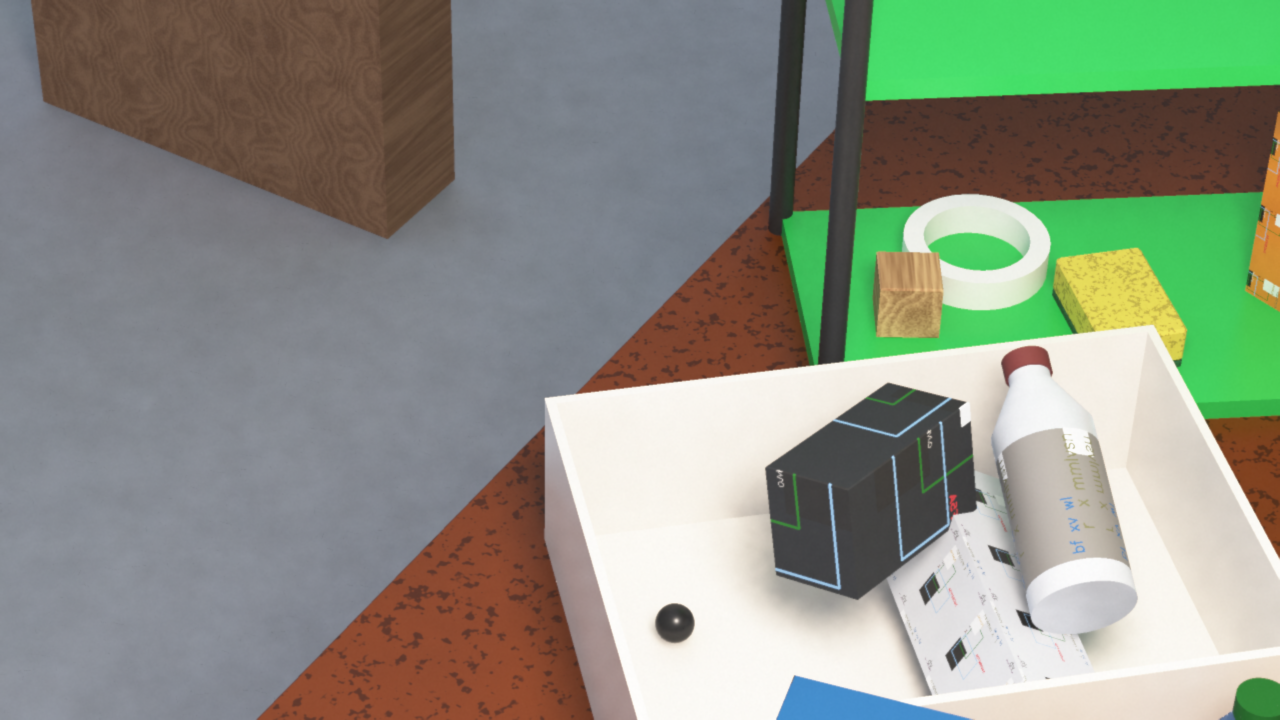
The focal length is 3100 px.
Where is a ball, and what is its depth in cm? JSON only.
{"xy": [674, 623], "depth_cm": 192.0}
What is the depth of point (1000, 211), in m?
2.23
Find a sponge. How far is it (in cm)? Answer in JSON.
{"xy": [1116, 297], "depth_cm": 214.1}
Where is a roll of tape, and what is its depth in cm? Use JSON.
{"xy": [991, 223], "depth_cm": 224.1}
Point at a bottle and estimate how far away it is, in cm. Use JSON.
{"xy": [1059, 502], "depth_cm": 183.2}
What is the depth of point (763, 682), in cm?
191.2
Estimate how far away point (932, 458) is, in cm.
186.5
